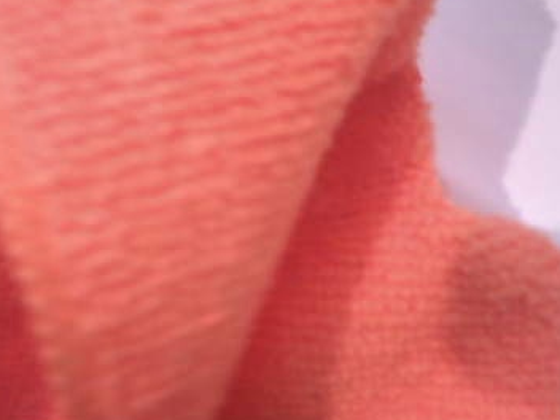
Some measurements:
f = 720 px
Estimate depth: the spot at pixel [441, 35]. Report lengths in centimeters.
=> Around 13.7 centimeters.
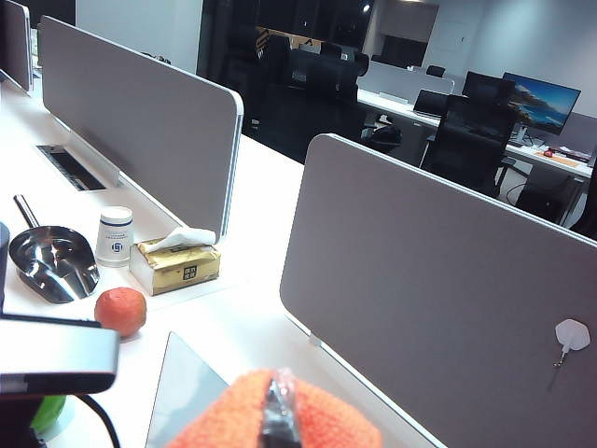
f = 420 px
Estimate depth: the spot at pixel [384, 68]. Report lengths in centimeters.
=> Around 435.5 centimeters.
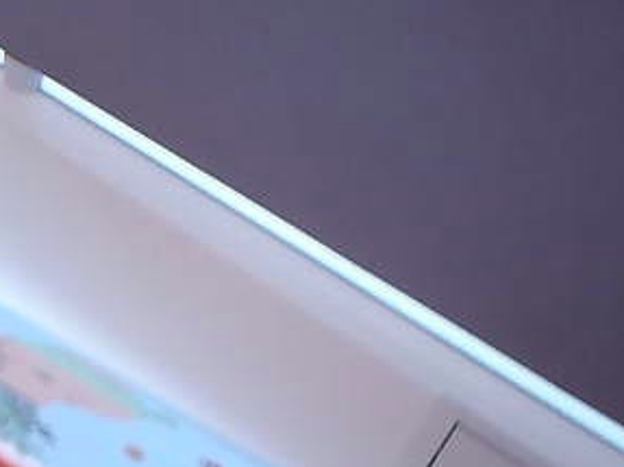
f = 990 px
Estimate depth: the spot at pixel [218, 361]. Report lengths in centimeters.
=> Around 46.6 centimeters.
